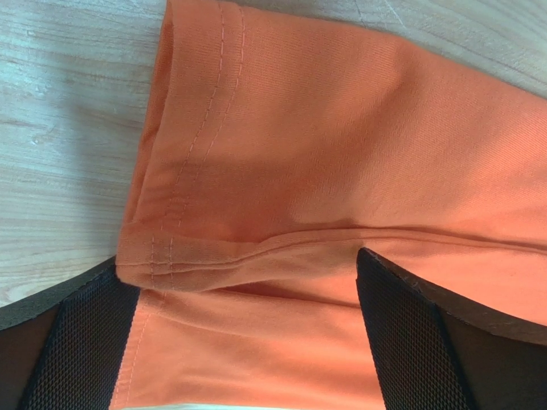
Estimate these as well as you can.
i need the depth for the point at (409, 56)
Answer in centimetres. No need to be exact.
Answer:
12cm
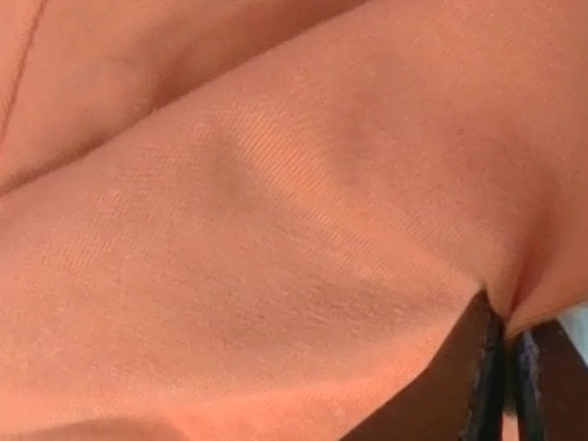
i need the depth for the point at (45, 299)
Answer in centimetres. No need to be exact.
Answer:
16cm
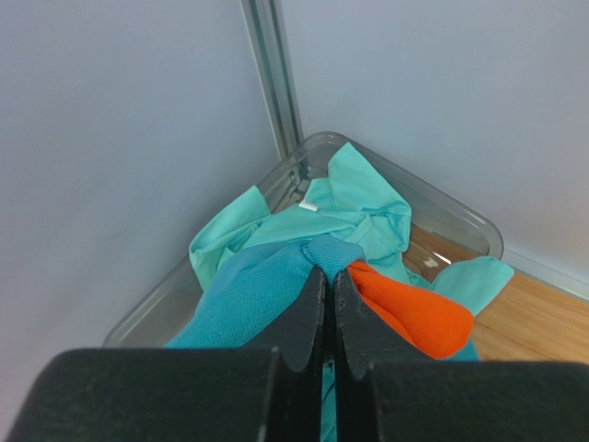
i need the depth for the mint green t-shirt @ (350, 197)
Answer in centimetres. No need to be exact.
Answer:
58cm
